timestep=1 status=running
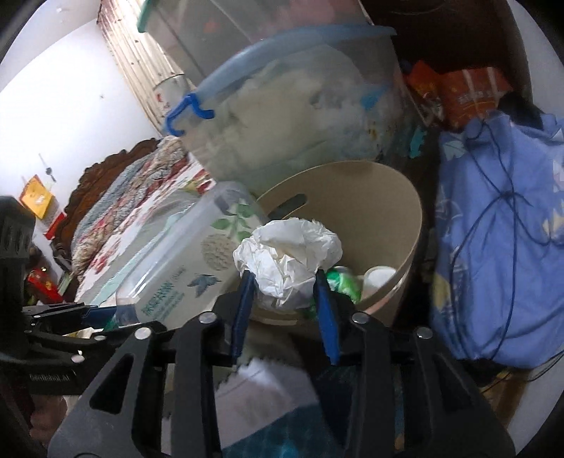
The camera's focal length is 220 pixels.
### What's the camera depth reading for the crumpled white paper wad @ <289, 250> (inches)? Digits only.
4.4

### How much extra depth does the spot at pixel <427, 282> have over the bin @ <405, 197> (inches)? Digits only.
4.3

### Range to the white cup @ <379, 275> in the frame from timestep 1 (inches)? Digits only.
9.8

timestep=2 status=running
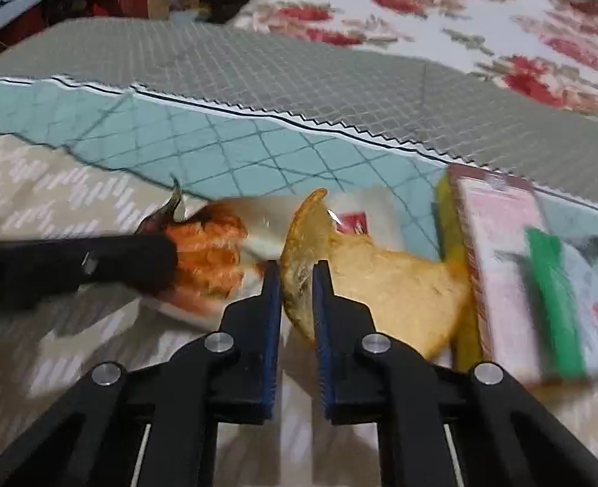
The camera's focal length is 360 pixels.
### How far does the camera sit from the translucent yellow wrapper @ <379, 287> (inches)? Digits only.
5.5

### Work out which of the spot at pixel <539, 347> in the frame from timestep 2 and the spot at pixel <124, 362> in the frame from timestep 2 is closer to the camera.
spot at pixel <539, 347> in the frame from timestep 2

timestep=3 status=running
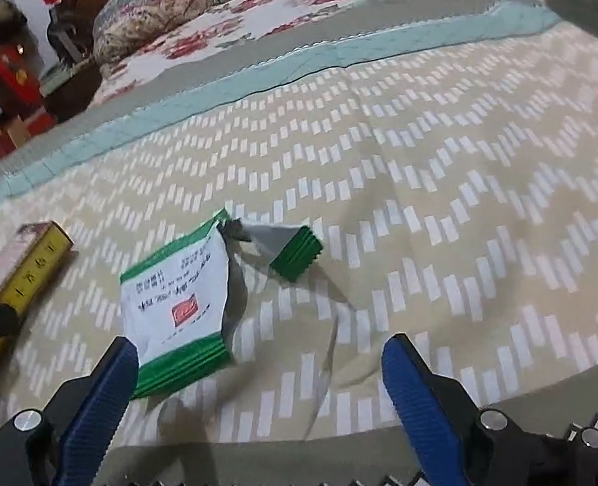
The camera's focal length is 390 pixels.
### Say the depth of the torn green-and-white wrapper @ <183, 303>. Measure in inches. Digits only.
6.1

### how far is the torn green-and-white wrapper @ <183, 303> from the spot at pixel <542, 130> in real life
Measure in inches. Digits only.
8.1

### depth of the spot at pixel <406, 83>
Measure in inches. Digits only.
9.8

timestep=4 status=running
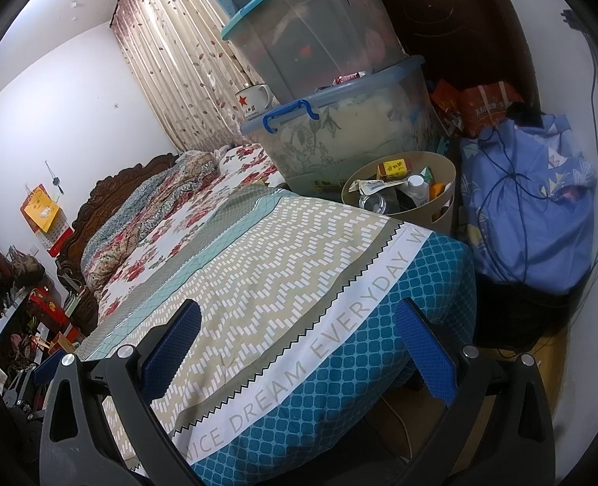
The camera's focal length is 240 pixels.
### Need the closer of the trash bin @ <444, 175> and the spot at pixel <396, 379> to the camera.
spot at pixel <396, 379>

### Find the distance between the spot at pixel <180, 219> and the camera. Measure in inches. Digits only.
46.9

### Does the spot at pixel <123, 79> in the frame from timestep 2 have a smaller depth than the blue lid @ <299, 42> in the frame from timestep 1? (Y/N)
N.

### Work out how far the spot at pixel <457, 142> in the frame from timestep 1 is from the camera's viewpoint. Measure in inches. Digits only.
14.5

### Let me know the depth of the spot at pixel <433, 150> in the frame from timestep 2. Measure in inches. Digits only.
8.9

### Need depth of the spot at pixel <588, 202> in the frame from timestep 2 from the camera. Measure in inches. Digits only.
7.9

